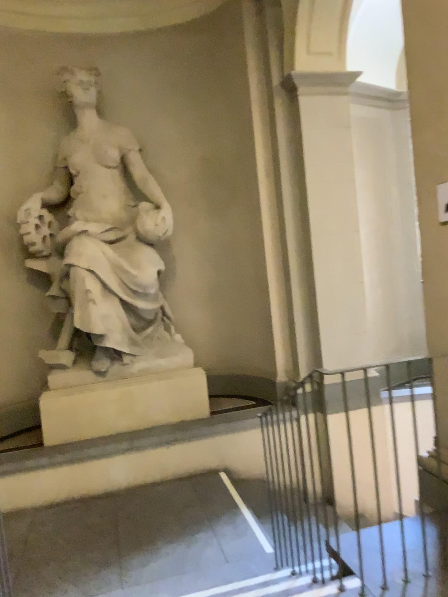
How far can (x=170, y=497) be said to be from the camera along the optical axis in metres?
4.35

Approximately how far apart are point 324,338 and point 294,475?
8.18 feet

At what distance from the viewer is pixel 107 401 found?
4.66 meters

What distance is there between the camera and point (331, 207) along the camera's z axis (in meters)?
4.85

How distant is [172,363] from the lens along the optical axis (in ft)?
16.1

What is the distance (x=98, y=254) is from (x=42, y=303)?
864 mm

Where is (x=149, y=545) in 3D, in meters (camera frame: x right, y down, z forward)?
(-0.55, 1.81, 3.60)

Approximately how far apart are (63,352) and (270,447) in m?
2.49

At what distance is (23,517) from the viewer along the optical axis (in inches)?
166

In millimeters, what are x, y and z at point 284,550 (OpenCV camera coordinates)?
(378, 1604, 3127)

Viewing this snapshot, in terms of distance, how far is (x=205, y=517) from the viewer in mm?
3918

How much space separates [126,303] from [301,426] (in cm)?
272

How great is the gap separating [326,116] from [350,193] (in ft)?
2.55

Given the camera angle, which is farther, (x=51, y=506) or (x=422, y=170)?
(x=51, y=506)

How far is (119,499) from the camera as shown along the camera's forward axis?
14.4 feet

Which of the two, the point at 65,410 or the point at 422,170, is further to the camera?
the point at 65,410

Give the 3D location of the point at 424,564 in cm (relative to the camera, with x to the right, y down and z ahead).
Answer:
(93, 124, 230)

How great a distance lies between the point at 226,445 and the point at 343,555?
2.41 m

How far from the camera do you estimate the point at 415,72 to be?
8.93ft

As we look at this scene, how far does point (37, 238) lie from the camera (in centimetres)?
464
